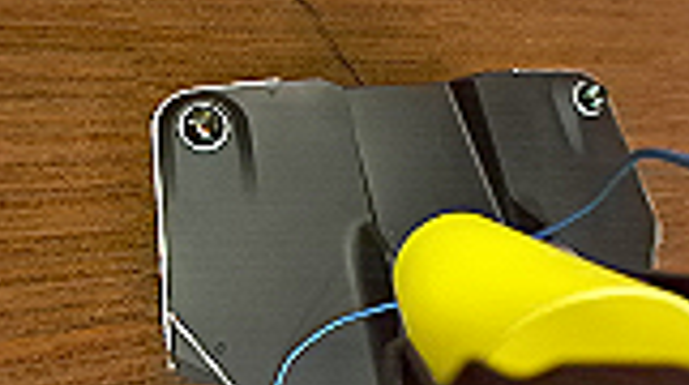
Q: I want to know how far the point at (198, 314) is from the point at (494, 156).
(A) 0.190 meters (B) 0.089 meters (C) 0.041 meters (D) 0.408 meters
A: D
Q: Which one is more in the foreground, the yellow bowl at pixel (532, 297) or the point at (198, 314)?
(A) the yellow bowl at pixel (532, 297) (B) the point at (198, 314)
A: A
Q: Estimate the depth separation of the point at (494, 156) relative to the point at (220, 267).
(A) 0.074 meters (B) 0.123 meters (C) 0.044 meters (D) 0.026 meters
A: B
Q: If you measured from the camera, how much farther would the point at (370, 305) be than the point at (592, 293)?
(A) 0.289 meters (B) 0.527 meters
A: A
